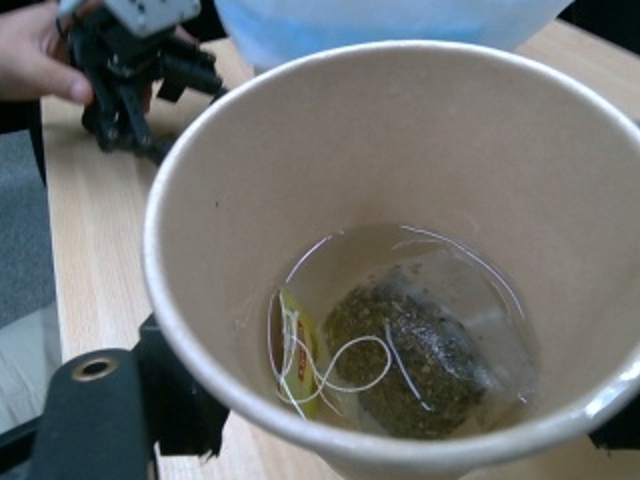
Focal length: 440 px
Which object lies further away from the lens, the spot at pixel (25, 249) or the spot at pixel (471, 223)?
the spot at pixel (25, 249)
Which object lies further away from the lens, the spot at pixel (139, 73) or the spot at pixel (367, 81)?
the spot at pixel (139, 73)
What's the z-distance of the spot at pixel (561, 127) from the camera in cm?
8.2 centimeters
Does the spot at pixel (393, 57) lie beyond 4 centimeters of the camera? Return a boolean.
true
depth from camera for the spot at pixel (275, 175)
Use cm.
10.1 centimeters
